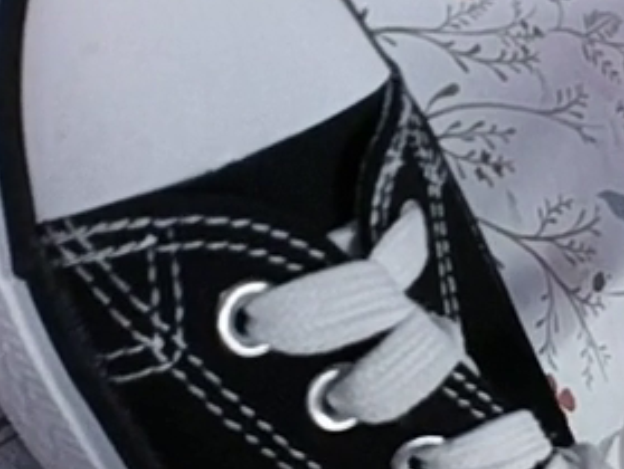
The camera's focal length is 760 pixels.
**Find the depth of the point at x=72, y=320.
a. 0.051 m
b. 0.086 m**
b

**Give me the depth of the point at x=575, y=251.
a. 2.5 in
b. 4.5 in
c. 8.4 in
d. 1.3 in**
c

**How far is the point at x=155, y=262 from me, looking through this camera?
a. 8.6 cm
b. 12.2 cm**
a

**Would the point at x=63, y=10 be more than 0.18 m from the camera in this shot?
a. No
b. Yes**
a

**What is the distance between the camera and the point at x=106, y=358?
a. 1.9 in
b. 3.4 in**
b

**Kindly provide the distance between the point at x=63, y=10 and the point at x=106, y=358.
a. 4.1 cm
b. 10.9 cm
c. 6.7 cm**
a

